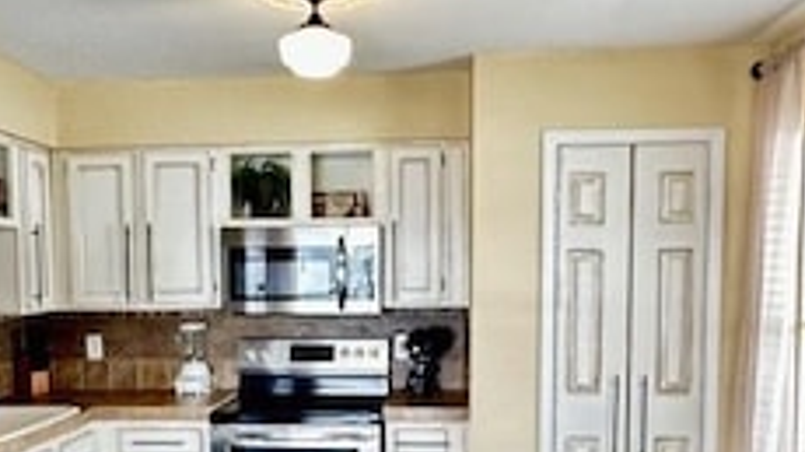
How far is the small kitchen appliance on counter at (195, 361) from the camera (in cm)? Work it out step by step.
Edges: (193, 319), (192, 402)
Real size ~ 41.3 cm
Apparent size = sqrt((193 - 192)**2 + (402 - 319)**2) = 83 px
Focal length ~ 940 px
Distance = focal length * real size / apparent size = 940 * 41.3 / 83 = 467.7 cm
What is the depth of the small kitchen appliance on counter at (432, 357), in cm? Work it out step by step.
Edges: (430, 324), (430, 400)
Real size ~ 37.1 cm
Apparent size = 400 - 324 = 76 px
Distance = focal length * real size / apparent size = 940 * 37.1 / 76 = 458.9 cm
